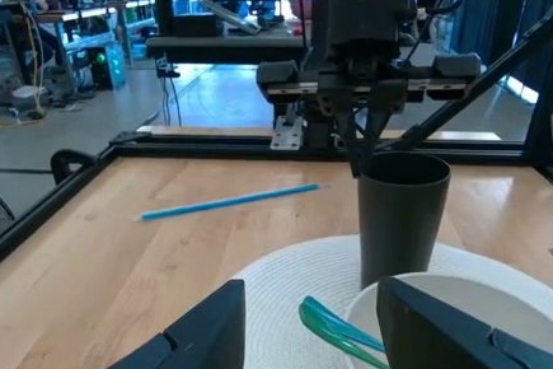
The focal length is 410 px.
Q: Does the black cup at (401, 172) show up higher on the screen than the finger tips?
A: yes
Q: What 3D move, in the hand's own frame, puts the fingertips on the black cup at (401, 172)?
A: 109 mm right, then 32 mm down, then 274 mm forward
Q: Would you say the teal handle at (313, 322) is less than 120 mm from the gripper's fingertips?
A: no
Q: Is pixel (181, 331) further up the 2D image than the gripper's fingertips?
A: no
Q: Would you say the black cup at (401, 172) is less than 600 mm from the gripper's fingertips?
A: yes
